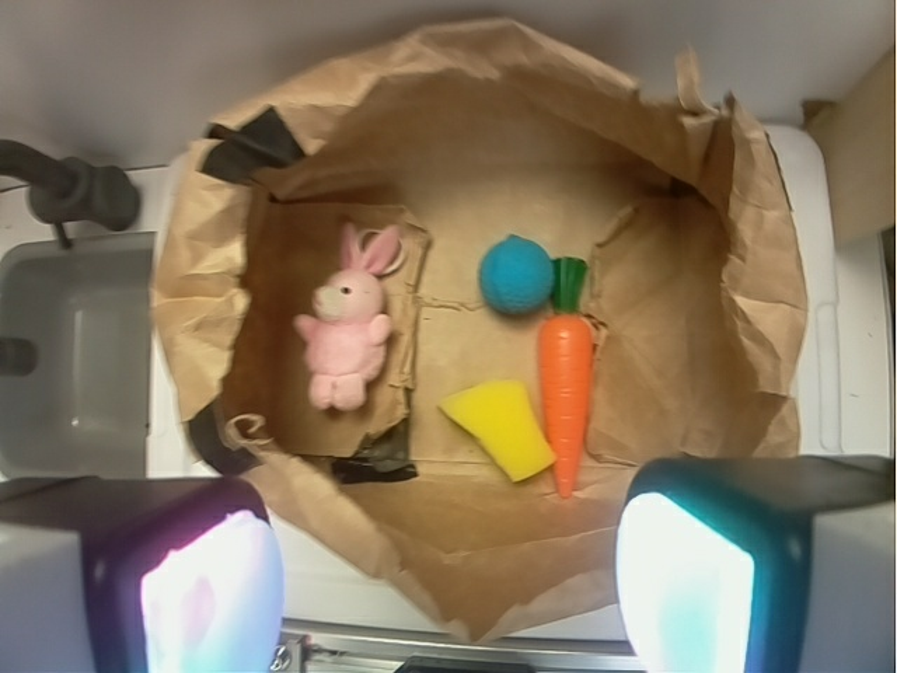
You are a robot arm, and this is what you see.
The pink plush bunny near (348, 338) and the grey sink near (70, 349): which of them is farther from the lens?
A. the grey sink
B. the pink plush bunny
A

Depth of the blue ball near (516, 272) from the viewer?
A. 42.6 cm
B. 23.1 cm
B

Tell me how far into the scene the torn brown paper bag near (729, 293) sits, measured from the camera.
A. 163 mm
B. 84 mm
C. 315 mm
A

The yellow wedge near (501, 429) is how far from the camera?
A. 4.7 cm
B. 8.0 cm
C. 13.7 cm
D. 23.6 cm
D

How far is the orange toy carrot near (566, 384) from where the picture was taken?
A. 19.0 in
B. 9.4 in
B

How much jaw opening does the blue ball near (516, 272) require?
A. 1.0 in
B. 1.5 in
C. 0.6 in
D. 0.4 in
B

